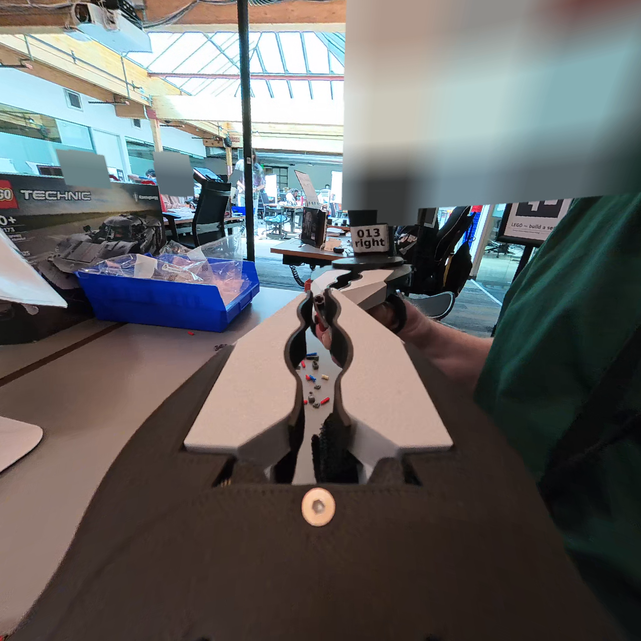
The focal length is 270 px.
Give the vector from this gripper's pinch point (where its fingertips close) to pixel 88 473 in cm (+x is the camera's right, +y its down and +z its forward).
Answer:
(-22.6, 16.5, 11.0)

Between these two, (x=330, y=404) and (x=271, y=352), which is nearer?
(x=271, y=352)

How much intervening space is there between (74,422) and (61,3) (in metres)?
5.96

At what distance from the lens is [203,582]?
4.1cm

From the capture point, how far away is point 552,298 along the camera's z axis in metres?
0.22

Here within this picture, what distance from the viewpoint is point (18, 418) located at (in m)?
0.32

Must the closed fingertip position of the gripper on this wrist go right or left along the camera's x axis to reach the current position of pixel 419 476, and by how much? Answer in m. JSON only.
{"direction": "right", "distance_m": 0.021}

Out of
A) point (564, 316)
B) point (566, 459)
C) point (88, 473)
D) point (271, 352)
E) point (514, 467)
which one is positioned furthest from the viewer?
point (88, 473)

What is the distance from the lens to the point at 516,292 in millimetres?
273

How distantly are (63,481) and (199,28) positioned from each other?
5.28 meters

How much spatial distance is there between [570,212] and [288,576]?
348 millimetres

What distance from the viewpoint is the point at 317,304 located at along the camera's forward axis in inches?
5.70

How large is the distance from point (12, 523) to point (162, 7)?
5517 millimetres

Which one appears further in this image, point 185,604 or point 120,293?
point 120,293

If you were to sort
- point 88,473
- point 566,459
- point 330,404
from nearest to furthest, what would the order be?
point 566,459 < point 88,473 < point 330,404

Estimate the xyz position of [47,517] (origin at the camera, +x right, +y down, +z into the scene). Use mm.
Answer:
(-229, 165, 225)

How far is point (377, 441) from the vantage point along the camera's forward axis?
0.214 feet

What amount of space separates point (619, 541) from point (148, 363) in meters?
0.52

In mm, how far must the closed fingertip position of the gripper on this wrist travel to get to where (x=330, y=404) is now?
259

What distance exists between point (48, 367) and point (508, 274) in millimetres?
5075

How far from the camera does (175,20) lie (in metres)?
3.44

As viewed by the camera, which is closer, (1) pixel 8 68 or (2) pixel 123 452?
(2) pixel 123 452

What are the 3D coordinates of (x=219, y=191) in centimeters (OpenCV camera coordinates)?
(-85.7, -109.2, 228.3)

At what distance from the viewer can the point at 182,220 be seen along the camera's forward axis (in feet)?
7.70

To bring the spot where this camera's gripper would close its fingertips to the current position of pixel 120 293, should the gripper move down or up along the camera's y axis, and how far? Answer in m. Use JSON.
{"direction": "up", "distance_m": 0.035}

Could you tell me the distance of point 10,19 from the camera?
365.3 centimetres

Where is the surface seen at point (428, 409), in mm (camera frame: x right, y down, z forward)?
(29, 24, 72)
